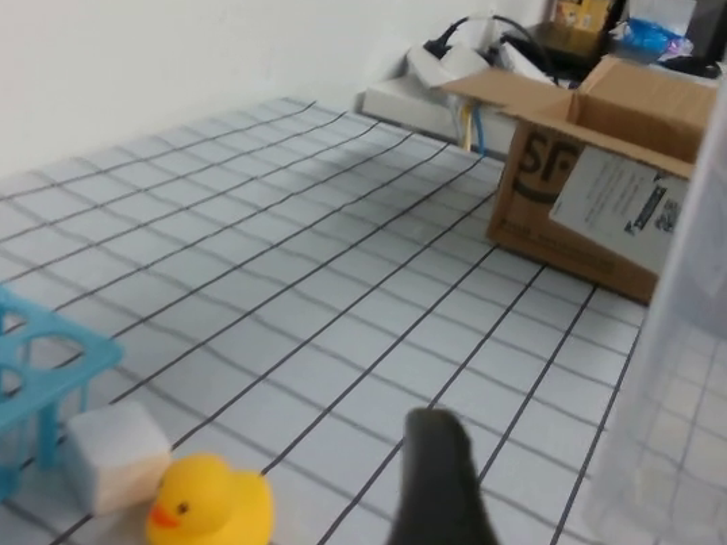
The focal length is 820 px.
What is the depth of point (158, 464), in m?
0.32
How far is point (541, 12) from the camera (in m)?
2.05
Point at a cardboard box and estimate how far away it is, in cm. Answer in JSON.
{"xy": [599, 167], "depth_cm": 58.0}
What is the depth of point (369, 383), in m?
0.44
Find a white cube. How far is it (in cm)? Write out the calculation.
Position in the image: (116, 455)
Edge pixels: (63, 474), (168, 439)
Span in the image = sqrt((168 - 63)^2 + (474 - 439)^2) = 111 px
Physical span: about 4.6 cm
Depth = focal length * physical span / span in the image = 820 * 4.6 / 111 = 34.0 cm
